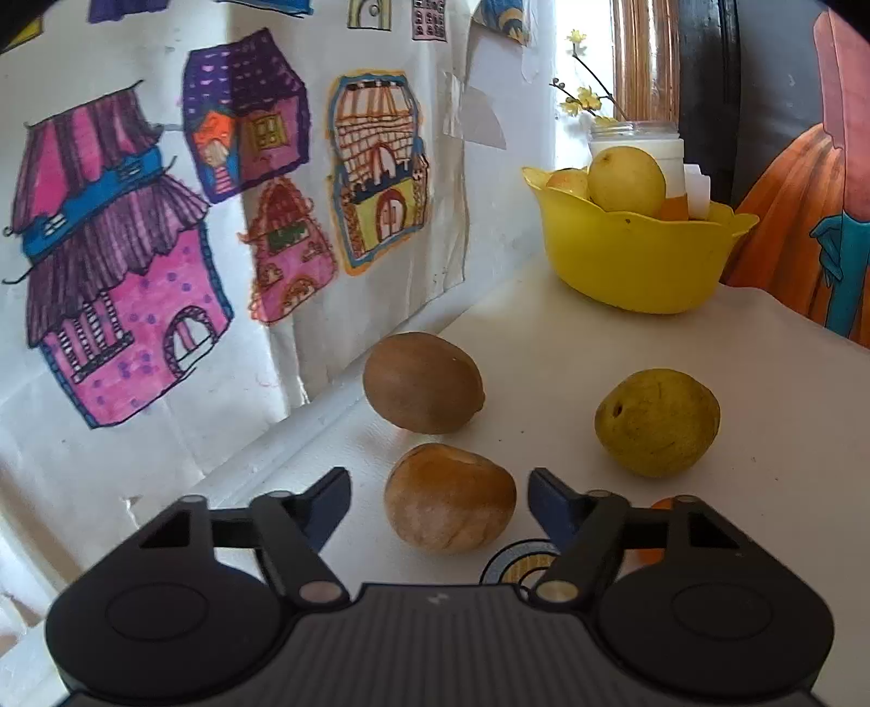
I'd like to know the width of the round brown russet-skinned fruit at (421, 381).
6.3 centimeters
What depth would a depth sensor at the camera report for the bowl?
26.8 centimeters
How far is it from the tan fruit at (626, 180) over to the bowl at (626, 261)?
6.6 centimeters
